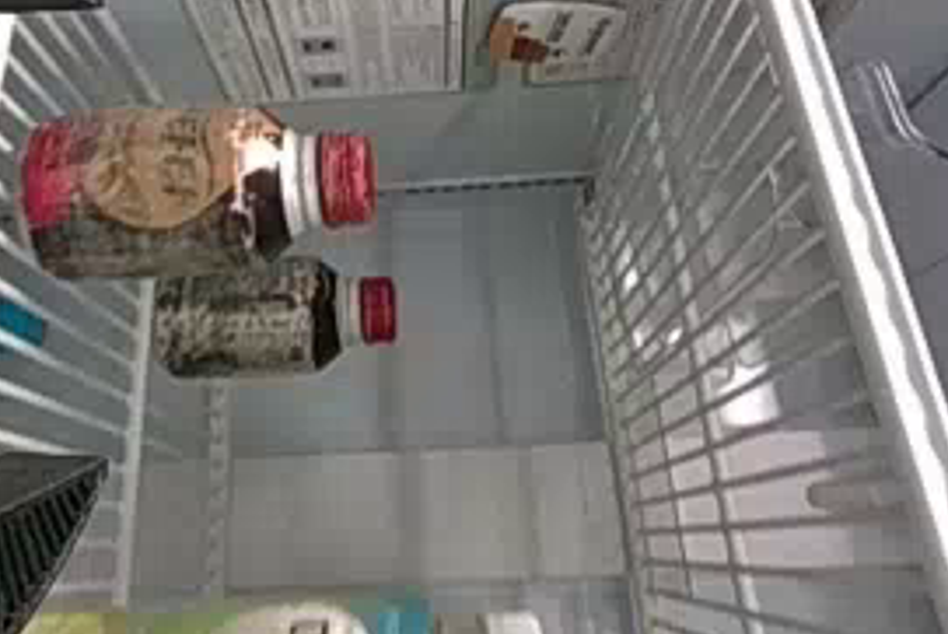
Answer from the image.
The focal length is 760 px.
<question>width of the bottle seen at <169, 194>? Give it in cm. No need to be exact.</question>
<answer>6</answer>
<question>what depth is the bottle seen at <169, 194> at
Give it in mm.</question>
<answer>270</answer>
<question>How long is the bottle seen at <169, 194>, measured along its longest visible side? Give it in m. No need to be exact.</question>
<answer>0.13</answer>
